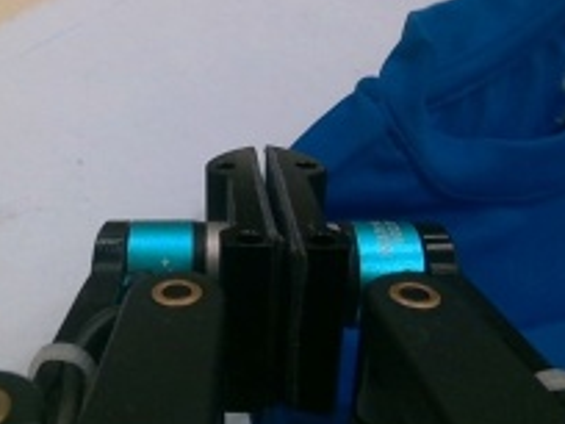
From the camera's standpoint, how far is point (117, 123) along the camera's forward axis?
24.0 cm

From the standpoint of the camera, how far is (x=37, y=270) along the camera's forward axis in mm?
200

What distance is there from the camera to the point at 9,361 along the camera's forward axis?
0.18m

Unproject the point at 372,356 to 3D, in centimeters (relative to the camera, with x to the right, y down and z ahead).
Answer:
(1.1, 1.8, 7.6)

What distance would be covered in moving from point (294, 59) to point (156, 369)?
0.23 metres

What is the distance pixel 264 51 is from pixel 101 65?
0.07 m

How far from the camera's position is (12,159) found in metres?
0.22

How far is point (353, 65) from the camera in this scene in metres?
0.28

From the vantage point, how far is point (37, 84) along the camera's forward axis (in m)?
0.25

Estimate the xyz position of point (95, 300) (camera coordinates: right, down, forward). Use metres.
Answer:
(-0.026, 0.012, 0.080)

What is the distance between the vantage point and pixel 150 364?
62mm

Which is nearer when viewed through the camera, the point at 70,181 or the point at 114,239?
the point at 114,239

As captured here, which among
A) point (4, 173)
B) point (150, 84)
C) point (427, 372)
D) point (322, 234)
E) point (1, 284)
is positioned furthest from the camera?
point (150, 84)

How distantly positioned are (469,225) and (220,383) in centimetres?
14.9

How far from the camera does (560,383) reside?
70mm

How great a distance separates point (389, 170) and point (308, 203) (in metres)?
0.09

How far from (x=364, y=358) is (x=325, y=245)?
0.02m

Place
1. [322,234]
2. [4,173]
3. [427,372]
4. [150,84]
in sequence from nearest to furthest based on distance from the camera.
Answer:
[427,372] → [322,234] → [4,173] → [150,84]

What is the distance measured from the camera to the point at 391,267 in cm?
8.9

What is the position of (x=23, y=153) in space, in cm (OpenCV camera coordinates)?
(-10.2, -2.3, 22.6)

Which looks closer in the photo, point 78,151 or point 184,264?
point 184,264

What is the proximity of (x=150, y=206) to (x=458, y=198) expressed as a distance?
107 mm
